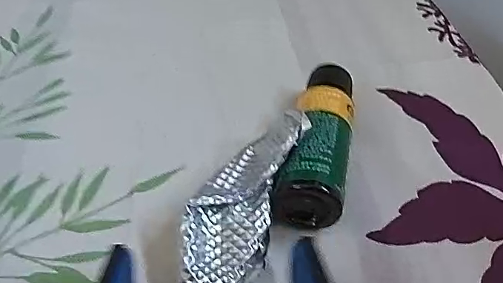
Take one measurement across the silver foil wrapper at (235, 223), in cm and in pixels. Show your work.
Real span ≈ 2.7 cm
Edge pixels: (186, 207), (268, 234)
Apparent span = √((268 − 186)² + (234 − 207)²) = 86 px
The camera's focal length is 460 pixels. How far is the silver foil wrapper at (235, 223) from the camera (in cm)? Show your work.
Depth = focal length × real span ÷ apparent span = 460 × 2.7 ÷ 86 = 14.4 cm
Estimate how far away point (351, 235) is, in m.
0.147
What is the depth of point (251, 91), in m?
0.198
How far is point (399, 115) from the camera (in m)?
0.188
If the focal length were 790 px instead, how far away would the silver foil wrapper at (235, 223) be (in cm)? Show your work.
Depth = focal length × real span ÷ apparent span = 790 × 2.7 ÷ 86 = 24.8 cm
